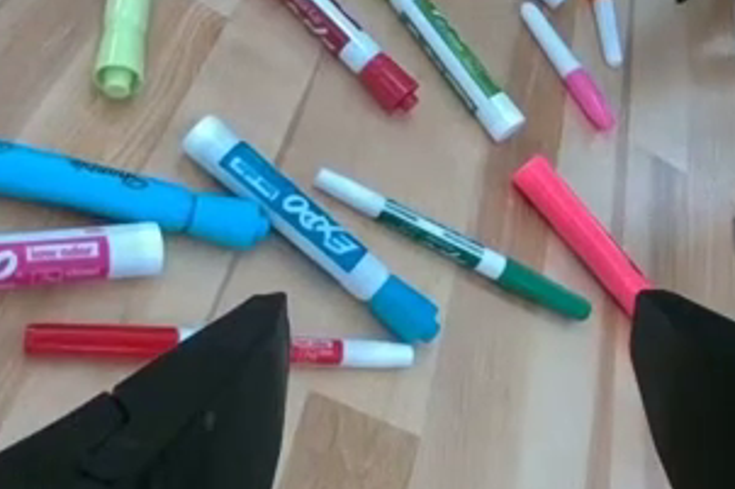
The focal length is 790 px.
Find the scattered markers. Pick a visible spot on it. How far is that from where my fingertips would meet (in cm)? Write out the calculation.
Where the fingertips would meet: pixel (470, 332), depth ≈ 11.0 cm
Scattered markers: pixel (322, 212), depth ≈ 30.3 cm
Ahead = object depth - fingertip depth = 30.3 - 11.0 = 19.3 cm
Right of the fingertips ≈ -3.9 cm
Down from the fingertips ≈ -1.2 cm
Total distance = √(ahead² + right² + down²) = √(19.3² + (-3.9)² + (-1.2)²) = 19.7 cm
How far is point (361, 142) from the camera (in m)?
0.353
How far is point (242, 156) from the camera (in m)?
0.299
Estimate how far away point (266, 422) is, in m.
0.092
